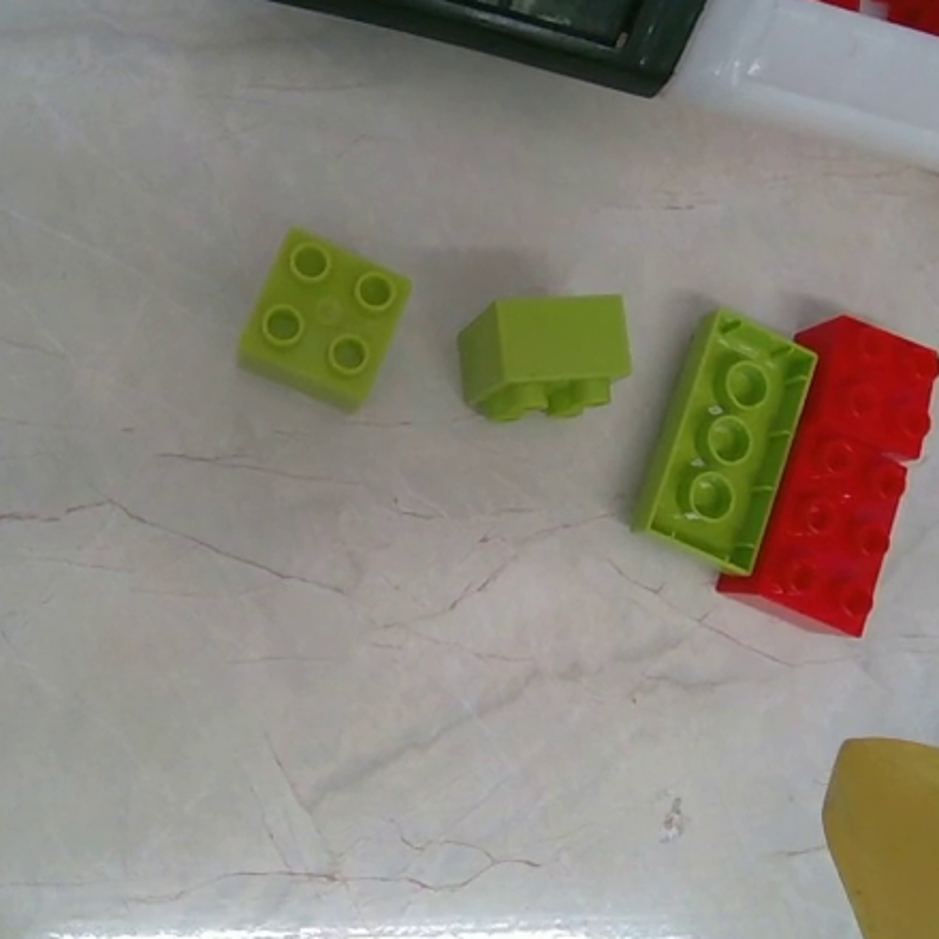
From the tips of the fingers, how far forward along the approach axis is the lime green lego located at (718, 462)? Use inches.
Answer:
5.0 inches
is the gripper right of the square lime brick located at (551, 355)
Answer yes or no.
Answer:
No
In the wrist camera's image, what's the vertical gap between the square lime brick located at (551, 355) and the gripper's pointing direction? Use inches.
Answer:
Up by 0.5 inches
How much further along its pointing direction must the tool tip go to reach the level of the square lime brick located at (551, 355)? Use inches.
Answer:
4.5 inches
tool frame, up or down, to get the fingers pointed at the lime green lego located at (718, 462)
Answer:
Down
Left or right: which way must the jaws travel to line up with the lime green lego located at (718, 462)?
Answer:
Right
